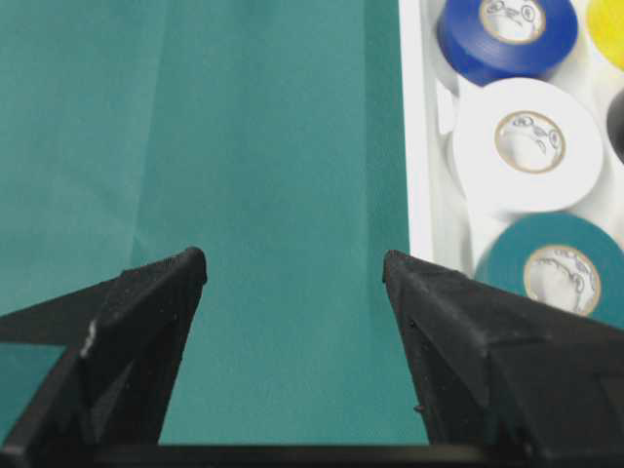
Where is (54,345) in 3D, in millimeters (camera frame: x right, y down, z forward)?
(-35, 14, 88)

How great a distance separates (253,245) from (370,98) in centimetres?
10.6

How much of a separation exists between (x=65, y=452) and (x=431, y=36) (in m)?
0.330

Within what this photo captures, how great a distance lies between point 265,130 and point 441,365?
23.1cm

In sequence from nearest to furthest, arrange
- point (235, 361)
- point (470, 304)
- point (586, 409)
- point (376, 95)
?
point (586, 409) → point (470, 304) → point (235, 361) → point (376, 95)

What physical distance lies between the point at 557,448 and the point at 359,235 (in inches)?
9.63

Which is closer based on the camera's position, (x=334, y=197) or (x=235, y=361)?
(x=235, y=361)

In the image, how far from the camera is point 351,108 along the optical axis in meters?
0.344

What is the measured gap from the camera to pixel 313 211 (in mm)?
323

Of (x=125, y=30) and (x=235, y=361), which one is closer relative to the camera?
(x=235, y=361)

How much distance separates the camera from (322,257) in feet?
1.033

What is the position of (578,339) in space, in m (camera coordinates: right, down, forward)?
(0.039, 0.014, 0.090)

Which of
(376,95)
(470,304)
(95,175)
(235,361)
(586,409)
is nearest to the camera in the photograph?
(586,409)

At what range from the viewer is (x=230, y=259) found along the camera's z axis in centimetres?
31.1

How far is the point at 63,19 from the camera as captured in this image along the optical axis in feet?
1.146

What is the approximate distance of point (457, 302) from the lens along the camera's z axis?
0.109 meters

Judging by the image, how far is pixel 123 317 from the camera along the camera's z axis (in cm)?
10.1

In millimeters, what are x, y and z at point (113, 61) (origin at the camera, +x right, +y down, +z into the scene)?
(-105, -98, 343)

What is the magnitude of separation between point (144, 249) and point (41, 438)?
0.780 ft

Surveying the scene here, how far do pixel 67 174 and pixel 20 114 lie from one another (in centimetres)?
4.3

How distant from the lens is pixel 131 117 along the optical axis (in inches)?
13.11

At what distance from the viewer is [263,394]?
11.43 inches

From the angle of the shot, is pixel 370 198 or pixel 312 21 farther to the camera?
pixel 312 21
